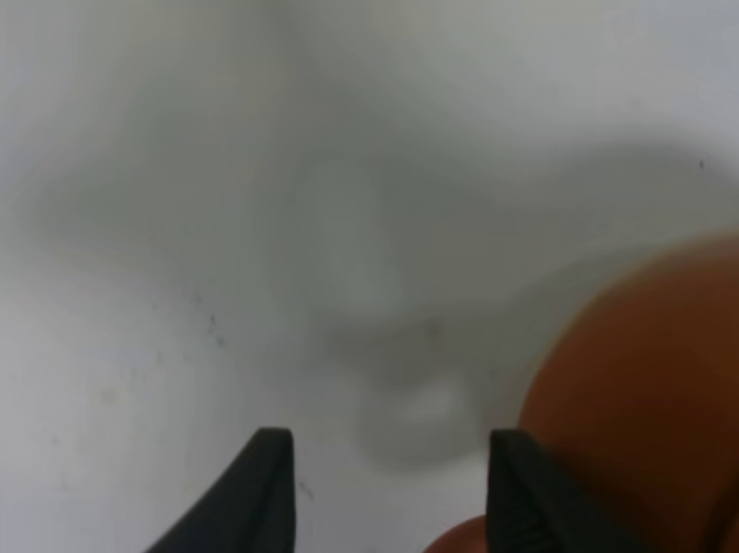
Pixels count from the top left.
Report the depth value at the surface at (593,231). Use centimetres. Roughly is fine.
Answer:
18 cm
At what distance from the camera does the surface at (275,103) appear, in centimetres? Roughly is fine.
Answer:
19 cm
Please report the distance between the lens and the surface at (530,235). Use centimetres. Roughly is fine.
Answer:
18 cm
Kindly provide the distance between the surface at (275,103) and the surface at (45,310). Use centimetres. Roughly is fine.
Answer:
8 cm
Taking 8.7 cm as the threshold, is the surface at (365,503) beyond it from the camera? Return a boolean.
Answer:
true
